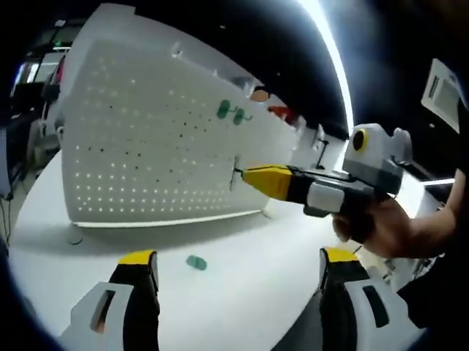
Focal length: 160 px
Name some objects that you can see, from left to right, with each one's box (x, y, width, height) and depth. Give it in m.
- white pegboard: [62, 41, 236, 182]; 0.251 m
- green plastic hook: [217, 99, 20, 20]; 0.330 m
- green plastic hook: [233, 109, 20, 17]; 0.368 m
- red object: [267, 106, 32, 19]; 3.828 m

